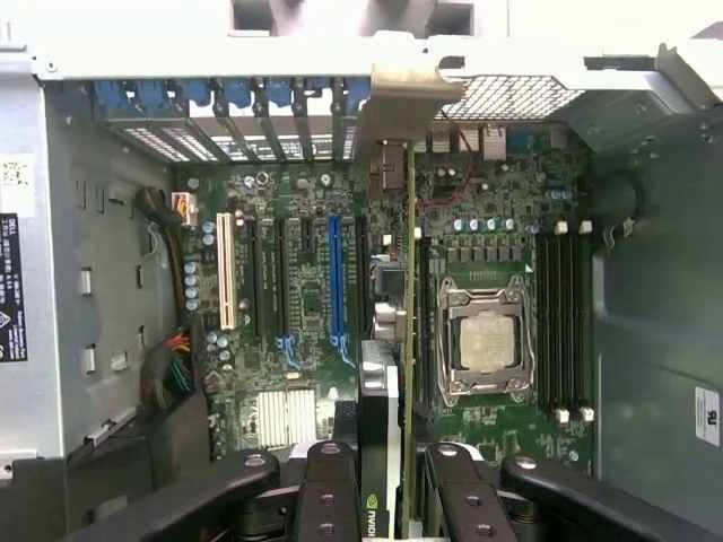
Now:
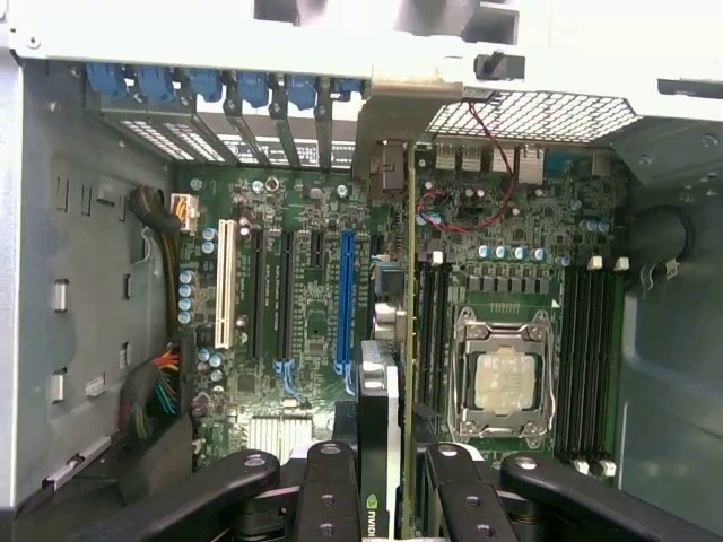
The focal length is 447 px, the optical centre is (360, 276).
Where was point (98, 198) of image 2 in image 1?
[110, 198]
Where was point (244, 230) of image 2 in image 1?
[240, 222]
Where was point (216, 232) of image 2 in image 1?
[214, 224]
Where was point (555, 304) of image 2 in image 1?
[528, 268]
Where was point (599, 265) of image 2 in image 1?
[564, 230]
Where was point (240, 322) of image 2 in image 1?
[242, 305]
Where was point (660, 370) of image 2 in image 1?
[625, 320]
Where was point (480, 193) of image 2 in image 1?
[452, 172]
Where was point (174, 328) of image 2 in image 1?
[183, 314]
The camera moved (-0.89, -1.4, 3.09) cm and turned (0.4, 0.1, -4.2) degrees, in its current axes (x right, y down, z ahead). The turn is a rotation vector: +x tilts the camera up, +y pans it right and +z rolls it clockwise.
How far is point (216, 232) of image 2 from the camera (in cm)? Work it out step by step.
In image 1: (214, 224)
Lens distortion: small
With the camera's turn undone = (214, 224) rotated by (-0.4, -0.1, 4.2) degrees = (217, 217)
Disparity in y = 217 - 232 = -15 px
Pixels from centre = 217 - 276 = -59 px
Depth = (focal length * move down - pixels from centre * move ahead) / disparity = (447 * (-1.4) - (-59) * 3.09) / (-15) = (-625.8 - (-182.31)) / (-15) = -443.49 / (-15) = 29.6 cm
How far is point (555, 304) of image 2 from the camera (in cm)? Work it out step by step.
In image 1: (528, 268)
Lens distortion: small
With the camera's turn undone = (528, 268) rotated by (-0.4, -0.1, 4.2) degrees = (527, 283)
Disparity in x = 527 - 555 = -28 px
Pixels from centre = 527 - 360 = 167 px
Depth = (focal length * move right - pixels from centre * move ahead) / disparity = (447 * (-0.89) - 167 * 3.09) / (-28) = (-397.83 - 516.03) / (-28) = -913.86 / (-28) = 32.6 cm
